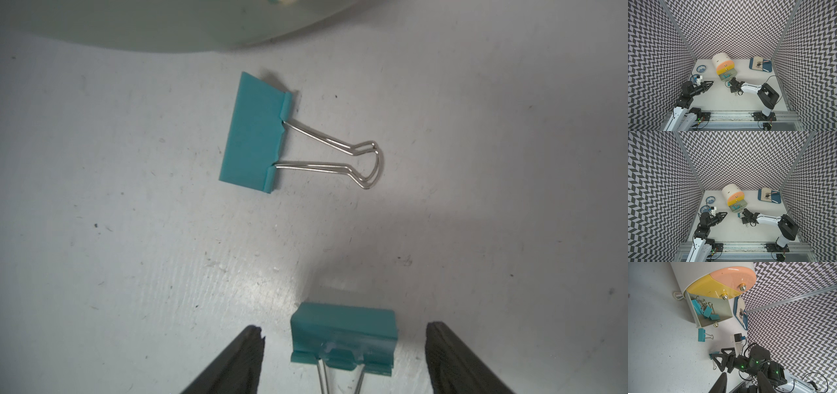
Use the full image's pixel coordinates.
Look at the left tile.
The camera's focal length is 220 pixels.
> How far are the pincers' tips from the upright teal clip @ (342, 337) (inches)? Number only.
0.2
